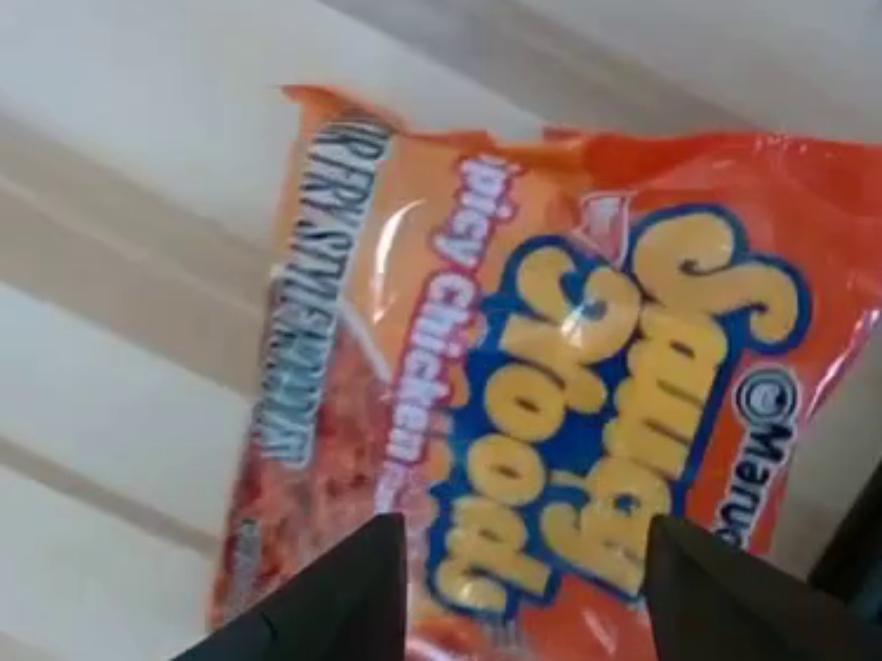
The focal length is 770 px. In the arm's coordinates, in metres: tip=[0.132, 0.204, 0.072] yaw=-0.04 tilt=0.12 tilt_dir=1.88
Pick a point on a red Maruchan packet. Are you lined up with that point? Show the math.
Red Maruchan packet: at (579, 403)
Where the gripper would land: (530, 469)
Error right in the image ~ 0.009 m
Error up in the image ~ 0.012 m
Image right, in the arm's axes = (cos(yaw), sin(yaw)) = (cos(-0.04), sin(-0.04)) = (0.999, -0.040)
Image up, in the arm's axes = (-sin(yaw), cos(yaw)) = (0.040, 0.999)
Move = error right * image right + error up * image up = 0.009 * (0.999, -0.040) + 0.012 * (0.040, 0.999) = (0.009, 0.012) m
Target = tip + move = (0.132, 0.204) + (0.009, 0.012) = (0.141, 0.216) m
Distance to move = sqrt(0.009**2 + 0.012**2) = 0.015 m
Lined up (within 0.02 m)? 0.015 < 0.02, so yes
